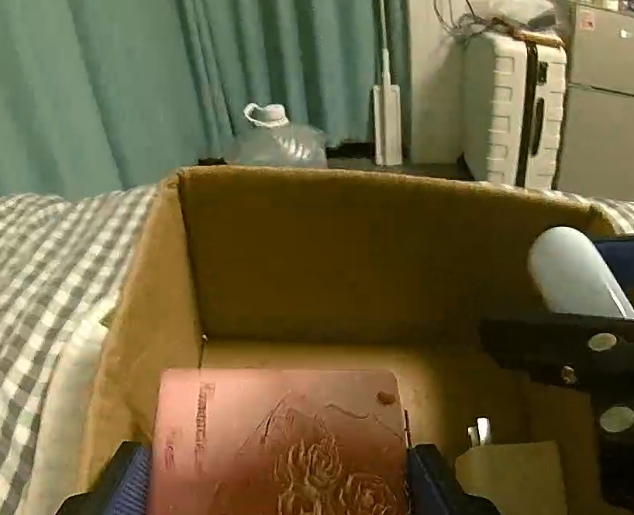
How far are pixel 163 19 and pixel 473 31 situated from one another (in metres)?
1.17

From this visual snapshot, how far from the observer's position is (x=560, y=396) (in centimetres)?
19.5

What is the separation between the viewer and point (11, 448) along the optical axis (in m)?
0.20

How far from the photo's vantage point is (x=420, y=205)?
0.19 meters

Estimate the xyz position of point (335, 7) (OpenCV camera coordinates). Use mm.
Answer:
(94, -1053, 1800)

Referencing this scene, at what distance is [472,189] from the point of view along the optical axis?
182 millimetres

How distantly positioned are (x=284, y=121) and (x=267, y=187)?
1.28 meters

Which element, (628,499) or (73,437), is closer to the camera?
(628,499)

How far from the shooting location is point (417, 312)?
0.758 ft

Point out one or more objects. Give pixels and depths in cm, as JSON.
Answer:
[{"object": "open cardboard box", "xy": [334, 249], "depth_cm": 20.5}, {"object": "pale blue rounded earbud case", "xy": [574, 272], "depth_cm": 11.8}]

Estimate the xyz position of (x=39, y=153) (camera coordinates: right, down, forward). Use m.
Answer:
(-0.674, -0.281, 1.019)

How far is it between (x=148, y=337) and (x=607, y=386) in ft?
0.45

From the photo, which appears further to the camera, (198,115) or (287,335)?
(198,115)

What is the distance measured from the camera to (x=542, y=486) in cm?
17.6

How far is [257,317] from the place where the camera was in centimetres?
23.7

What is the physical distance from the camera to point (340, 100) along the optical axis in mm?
2030

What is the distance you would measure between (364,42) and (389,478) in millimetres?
2020

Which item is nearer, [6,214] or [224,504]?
[224,504]
